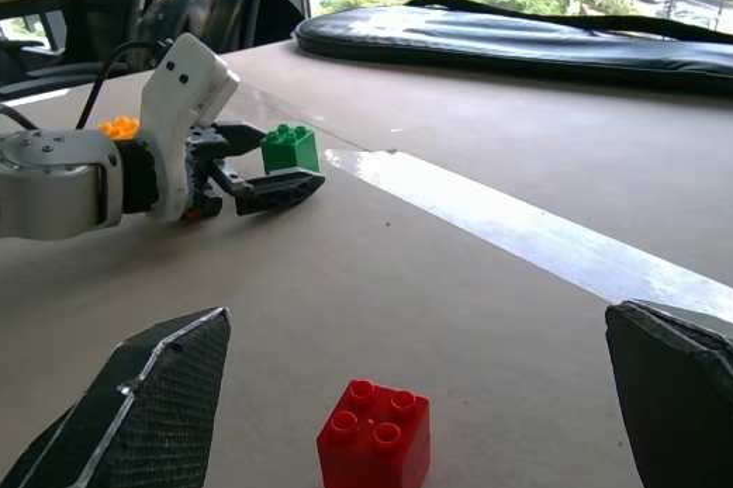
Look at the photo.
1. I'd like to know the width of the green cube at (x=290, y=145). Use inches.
Roughly 1.6 in.
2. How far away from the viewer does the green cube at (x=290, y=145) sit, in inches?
It's roughly 15.6 in from the lens.
